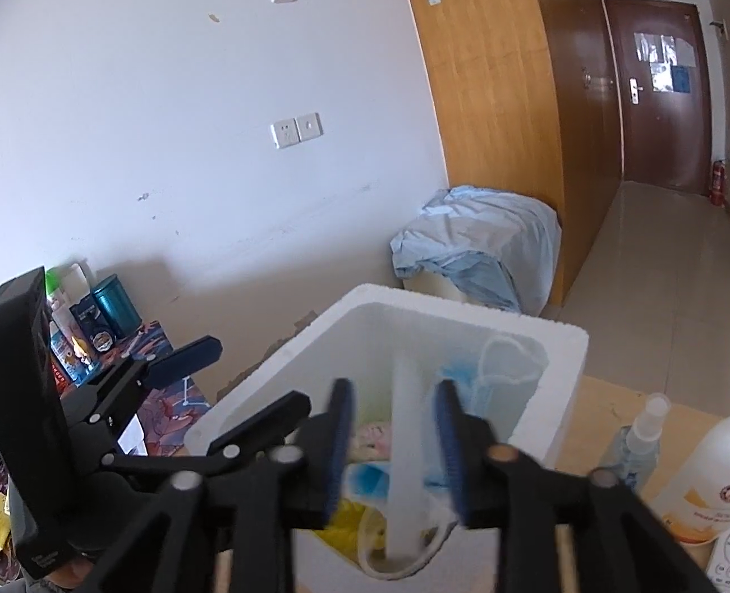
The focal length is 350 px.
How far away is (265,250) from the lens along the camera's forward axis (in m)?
1.051

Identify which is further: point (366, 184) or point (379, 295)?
point (366, 184)

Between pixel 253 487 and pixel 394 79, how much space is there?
1.490 m

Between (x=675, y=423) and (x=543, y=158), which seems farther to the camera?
(x=543, y=158)

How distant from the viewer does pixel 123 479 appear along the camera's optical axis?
0.325 ft

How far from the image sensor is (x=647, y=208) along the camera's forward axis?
6.934 feet

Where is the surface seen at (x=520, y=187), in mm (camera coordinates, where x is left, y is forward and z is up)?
(-675, 1343, 484)

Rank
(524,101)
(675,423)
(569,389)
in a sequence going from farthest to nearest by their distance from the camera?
(524,101)
(675,423)
(569,389)

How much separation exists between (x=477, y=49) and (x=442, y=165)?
602 mm

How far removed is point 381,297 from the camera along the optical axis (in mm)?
250

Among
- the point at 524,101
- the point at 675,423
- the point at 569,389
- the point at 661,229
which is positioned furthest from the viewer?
the point at 661,229

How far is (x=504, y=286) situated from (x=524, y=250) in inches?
7.52

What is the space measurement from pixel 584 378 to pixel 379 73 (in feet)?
4.274

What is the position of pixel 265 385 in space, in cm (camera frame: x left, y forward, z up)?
(6.2, 20.2, -5.4)

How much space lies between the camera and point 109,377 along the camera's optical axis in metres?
0.162

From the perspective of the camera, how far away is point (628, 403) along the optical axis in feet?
0.854

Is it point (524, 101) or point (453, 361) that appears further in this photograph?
point (524, 101)

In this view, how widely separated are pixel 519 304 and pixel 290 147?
3.091 feet

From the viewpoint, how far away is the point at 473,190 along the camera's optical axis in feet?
4.908

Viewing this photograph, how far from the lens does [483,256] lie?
1.099 metres

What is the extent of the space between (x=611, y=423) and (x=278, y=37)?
1.247 meters

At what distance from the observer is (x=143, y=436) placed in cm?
40.0

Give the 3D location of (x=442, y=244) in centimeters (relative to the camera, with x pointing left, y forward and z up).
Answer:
(-28.3, 122.4, 19.1)
